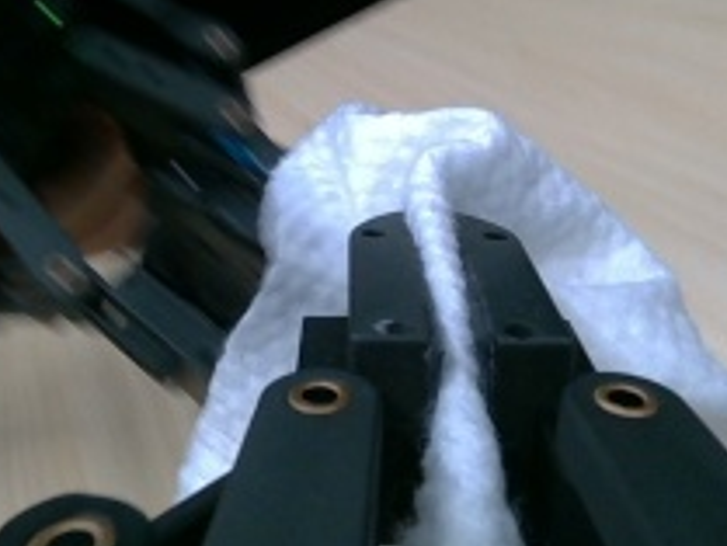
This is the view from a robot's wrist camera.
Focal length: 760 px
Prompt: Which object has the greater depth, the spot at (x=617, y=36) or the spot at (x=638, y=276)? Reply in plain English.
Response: As for the spot at (x=617, y=36) and the spot at (x=638, y=276), the farther away is the spot at (x=617, y=36).

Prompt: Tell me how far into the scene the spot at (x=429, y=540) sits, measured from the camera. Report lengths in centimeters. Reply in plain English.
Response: The estimated depth of the spot at (x=429, y=540) from the camera is 7.2 centimeters.

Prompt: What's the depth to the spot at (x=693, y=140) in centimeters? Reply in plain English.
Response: The range from the camera to the spot at (x=693, y=140) is 33.3 centimeters.

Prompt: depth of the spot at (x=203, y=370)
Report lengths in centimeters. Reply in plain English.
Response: The distance from the camera to the spot at (x=203, y=370) comes out to 14.8 centimeters.

